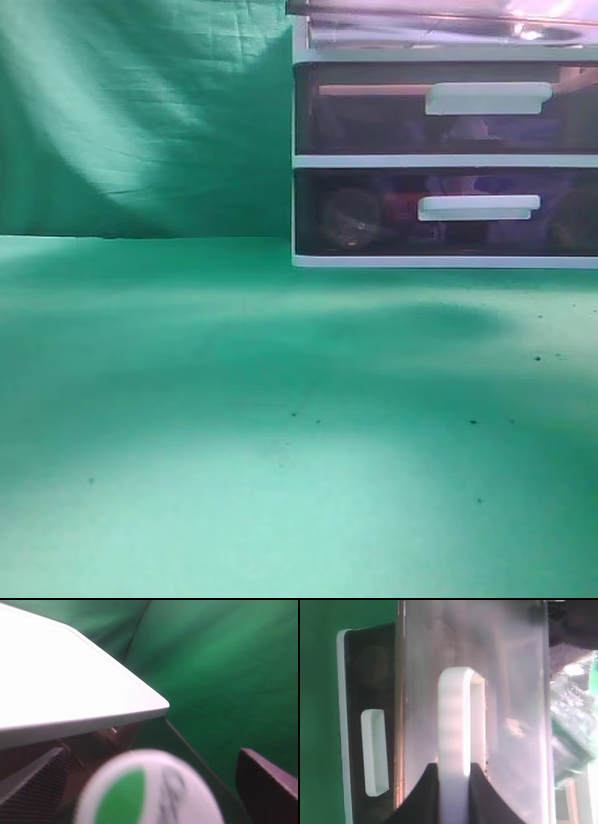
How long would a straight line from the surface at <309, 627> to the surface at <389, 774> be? 8.0 in or so.
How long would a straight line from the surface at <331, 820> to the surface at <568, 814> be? 10.5 in or so.
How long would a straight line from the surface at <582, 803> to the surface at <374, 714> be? 9.6 in or so.
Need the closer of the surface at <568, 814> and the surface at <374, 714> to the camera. That would be the surface at <568, 814>.
